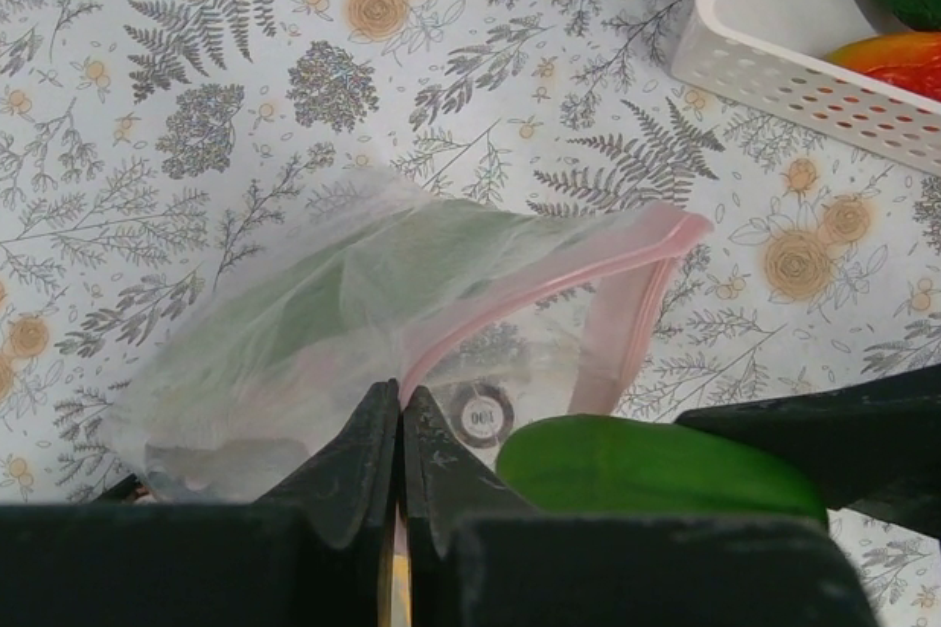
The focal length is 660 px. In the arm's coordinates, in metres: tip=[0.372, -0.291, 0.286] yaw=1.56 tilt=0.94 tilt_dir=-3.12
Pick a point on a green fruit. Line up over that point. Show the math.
Green fruit: pixel (583, 461)
Spot straight below the gripper: (425, 372)
Gap right in the image ≈ 0.046 m
Gap up in the image ≈ -0.018 m
Image right, in the arm's axes = (cos(yaw), sin(yaw)) = (cos(1.56), sin(1.56)) = (0.011, 1.000)
Image up, in the arm's axes = (-sin(yaw), cos(yaw)) = (-1.000, 0.011)
Move = gap right · image right + gap up · image up = 0.046 · (0.011, 1.000) + (-0.018) · (-1.000, 0.011) = (0.019, 0.046) m
Target = tip + move = (0.372, -0.291) + (0.019, 0.046) = (0.391, -0.245) m
Distance to move = √(0.019² + 0.046²) = 0.050 m
Already lined up (within 0.02 m)? 0.050 ≥ 0.02, so no
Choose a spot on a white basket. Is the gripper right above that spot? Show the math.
White basket: pixel (780, 11)
Spot straight below the gripper: (425, 372)
Gap right in the image ≈ 0.224 m
Gap up in the image ≈ 0.225 m
Image right, in the arm's axes = (cos(yaw), sin(yaw)) = (cos(1.56), sin(1.56)) = (0.011, 1.000)
Image up, in the arm's axes = (-sin(yaw), cos(yaw)) = (-1.000, 0.011)
Move = gap right · image right + gap up · image up = 0.224 · (0.011, 1.000) + 0.225 · (-1.000, 0.011) = (-0.223, 0.226) m
Target = tip + move = (0.372, -0.291) + (-0.223, 0.226) = (0.149, -0.065) m
Distance to move = √((-0.223)² + 0.226²) = 0.317 m
Lined up (within 0.02 m)? 0.317 ≥ 0.02, so no
